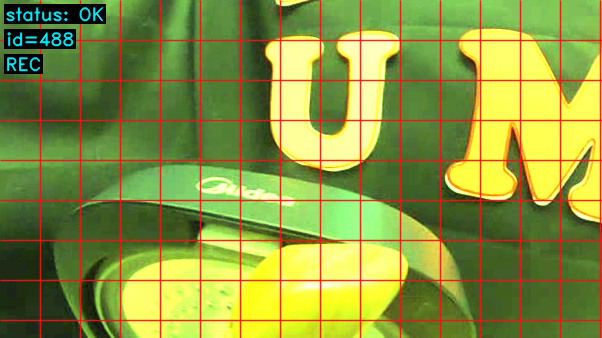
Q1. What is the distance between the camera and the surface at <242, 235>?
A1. 123 millimetres.

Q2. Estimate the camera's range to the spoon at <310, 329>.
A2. 72 millimetres.

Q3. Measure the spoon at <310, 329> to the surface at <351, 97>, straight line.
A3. 680 millimetres.

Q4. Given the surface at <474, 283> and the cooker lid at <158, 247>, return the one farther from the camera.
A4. The surface at <474, 283>.

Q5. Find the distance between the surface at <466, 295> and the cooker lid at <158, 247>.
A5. 624 millimetres.

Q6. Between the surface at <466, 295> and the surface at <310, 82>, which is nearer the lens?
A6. The surface at <466, 295>.

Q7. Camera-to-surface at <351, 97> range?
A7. 716 millimetres.

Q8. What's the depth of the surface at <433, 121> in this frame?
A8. 631 millimetres.

